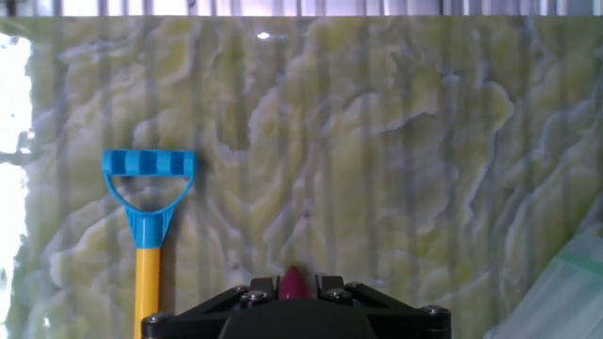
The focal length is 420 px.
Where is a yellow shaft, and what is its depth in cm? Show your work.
Pixel: (147, 255)
Opposite edges: (136, 292), (158, 293)
Size in the image = √((158 - 136)² + (293 - 292)²) = 22 px
Real size ≈ 1.9 cm
Depth = focal length × real size / size in the image = 420 × 1.9 / 22 = 36.3 cm
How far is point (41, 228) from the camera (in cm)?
38.0
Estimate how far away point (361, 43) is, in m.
0.405
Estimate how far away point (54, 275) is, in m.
0.381
